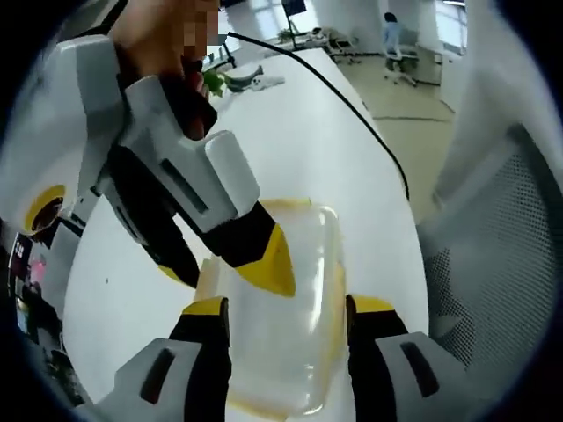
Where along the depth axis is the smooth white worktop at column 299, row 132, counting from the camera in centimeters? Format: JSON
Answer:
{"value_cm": 35.5}
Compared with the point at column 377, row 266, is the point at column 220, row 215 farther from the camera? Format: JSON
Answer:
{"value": false}
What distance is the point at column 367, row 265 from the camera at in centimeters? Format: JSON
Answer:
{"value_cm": 18.4}
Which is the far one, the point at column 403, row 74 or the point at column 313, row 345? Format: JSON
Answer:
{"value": "point at column 403, row 74"}
